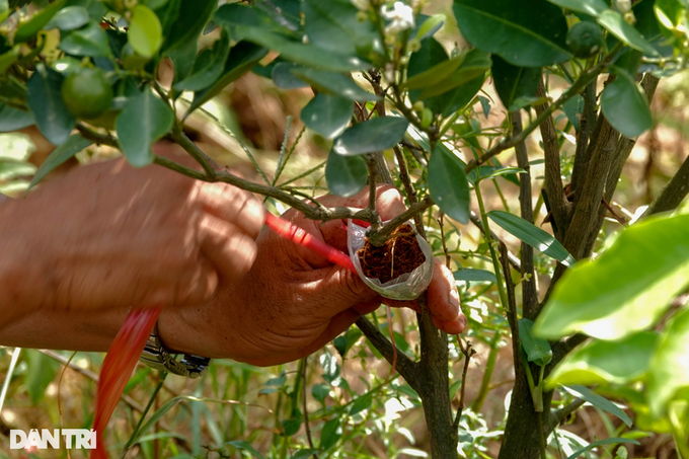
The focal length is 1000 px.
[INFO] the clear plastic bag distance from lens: 65.6cm
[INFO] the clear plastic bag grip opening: 6.1cm
